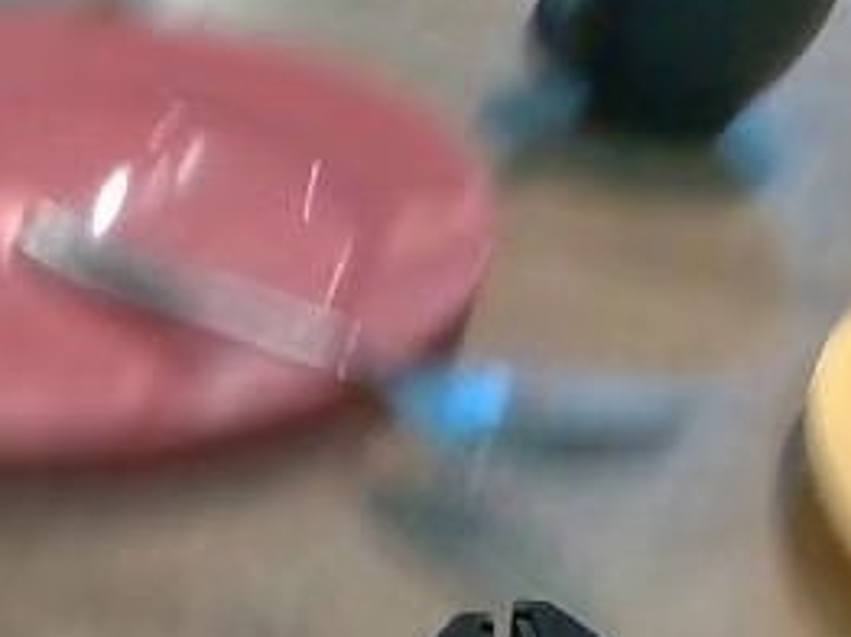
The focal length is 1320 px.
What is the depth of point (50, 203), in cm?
30.6
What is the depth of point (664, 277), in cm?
31.1
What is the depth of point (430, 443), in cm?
24.2
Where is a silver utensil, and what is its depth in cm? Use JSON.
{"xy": [459, 401], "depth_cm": 24.6}
